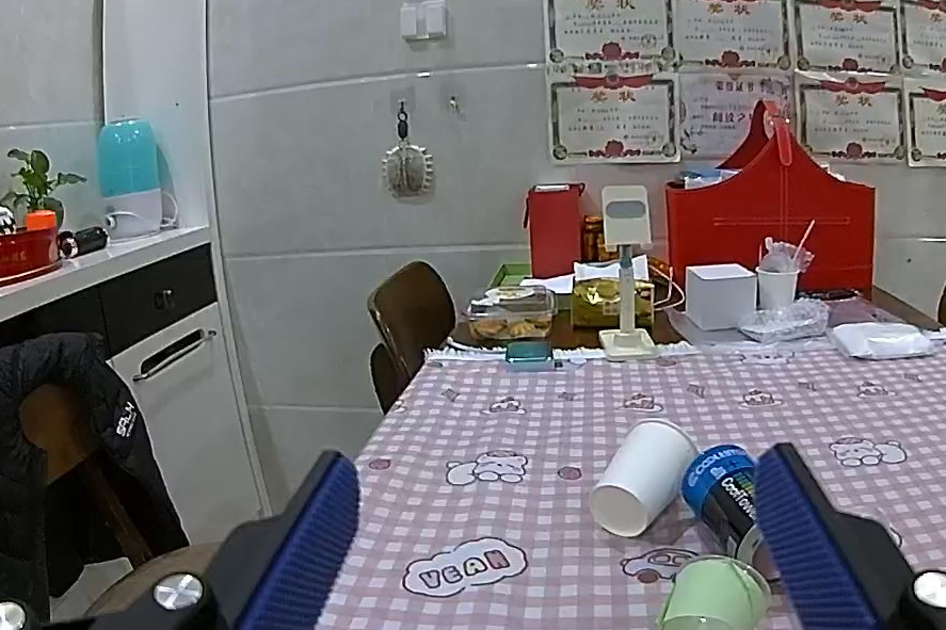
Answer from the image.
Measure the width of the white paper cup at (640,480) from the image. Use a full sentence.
A grasp on the white paper cup at (640,480) requires a jaw opening of about 6.1 cm.
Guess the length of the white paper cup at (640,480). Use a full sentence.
Physically, the white paper cup at (640,480) is about 10.7 cm in length.
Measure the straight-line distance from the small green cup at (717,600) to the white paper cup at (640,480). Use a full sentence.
Between the small green cup at (717,600) and the white paper cup at (640,480), the distance is 15.7 cm.
